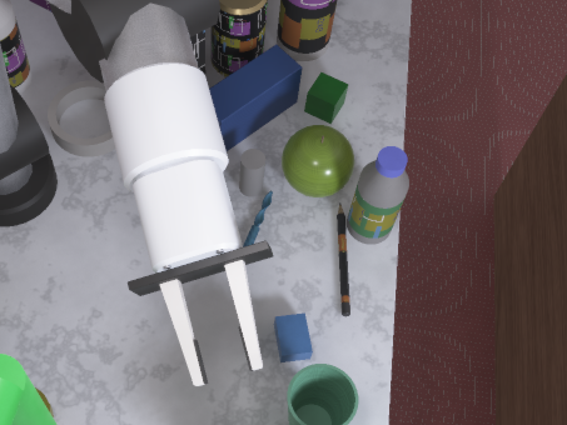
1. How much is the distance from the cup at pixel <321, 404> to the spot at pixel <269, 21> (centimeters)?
52.2cm
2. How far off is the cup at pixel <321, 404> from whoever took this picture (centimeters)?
83.0cm
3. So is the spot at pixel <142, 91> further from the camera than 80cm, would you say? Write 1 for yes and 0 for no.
0
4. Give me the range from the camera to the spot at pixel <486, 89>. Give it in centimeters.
193.0cm
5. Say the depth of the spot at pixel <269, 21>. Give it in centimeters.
109.4cm
